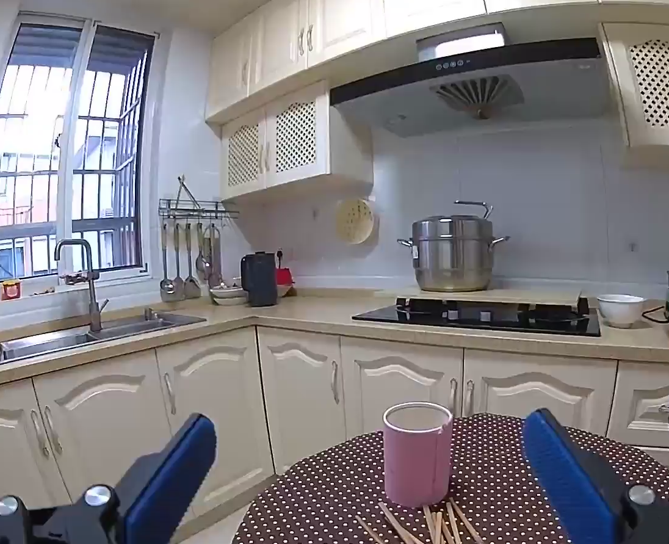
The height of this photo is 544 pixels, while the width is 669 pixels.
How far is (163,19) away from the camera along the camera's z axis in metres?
1.563

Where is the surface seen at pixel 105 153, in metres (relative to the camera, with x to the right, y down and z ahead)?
(-1.132, -0.605, 1.547)

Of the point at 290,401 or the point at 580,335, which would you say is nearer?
the point at 580,335

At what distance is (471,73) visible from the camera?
3.073 ft

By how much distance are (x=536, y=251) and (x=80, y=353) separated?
61.67 inches

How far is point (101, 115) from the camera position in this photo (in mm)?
1500

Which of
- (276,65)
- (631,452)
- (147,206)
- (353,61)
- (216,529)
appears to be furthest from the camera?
(147,206)

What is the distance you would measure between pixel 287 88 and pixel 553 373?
4.930ft

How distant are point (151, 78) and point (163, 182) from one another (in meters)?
0.596

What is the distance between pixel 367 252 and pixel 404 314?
2.017 ft

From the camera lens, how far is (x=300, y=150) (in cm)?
156.2

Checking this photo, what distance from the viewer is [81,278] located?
1.208 m

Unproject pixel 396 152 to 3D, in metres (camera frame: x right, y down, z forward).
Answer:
(0.270, -0.545, 1.629)

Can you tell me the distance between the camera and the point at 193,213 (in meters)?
1.789

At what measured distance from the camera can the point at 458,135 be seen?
1.446 metres

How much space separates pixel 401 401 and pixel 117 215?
1541 mm

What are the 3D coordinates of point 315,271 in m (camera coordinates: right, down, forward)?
(-0.100, -0.004, 1.960)

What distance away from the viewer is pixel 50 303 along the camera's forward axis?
1.229 metres

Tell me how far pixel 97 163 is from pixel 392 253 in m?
1.499

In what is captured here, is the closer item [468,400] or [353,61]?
[468,400]

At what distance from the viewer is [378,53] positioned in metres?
1.237

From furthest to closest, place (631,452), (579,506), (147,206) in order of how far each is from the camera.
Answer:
(147,206) → (631,452) → (579,506)
